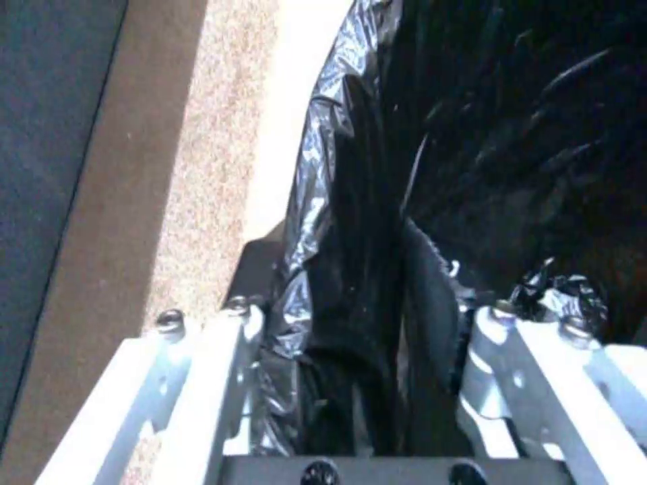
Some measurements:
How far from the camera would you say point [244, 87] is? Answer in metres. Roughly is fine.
0.44 m

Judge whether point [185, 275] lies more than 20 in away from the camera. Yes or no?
no

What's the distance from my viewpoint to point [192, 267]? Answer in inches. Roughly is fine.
16 in

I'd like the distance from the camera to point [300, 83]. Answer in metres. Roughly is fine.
0.42 m

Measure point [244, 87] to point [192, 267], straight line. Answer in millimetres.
190 mm

